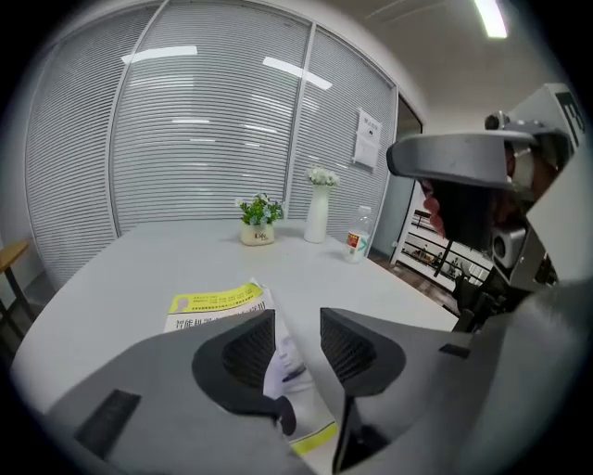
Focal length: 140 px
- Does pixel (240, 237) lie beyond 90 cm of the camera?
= no
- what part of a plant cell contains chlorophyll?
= the chloroplasts
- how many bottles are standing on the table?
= there's one bottle on the table.
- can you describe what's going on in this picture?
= a gripper with two dark ridged fingers is reaching over a white table in an office-like room. there's a printed leaflet or booklet on the table, with some flowers and a plastic bottle further back. another piece of robotic-looking equipment is on the right, and glass panels with blinds are behind the table.
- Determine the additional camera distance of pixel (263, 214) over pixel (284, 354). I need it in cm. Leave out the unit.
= 29.5
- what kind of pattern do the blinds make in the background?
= thin horizontal stripes
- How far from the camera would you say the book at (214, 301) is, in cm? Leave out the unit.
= 22.3
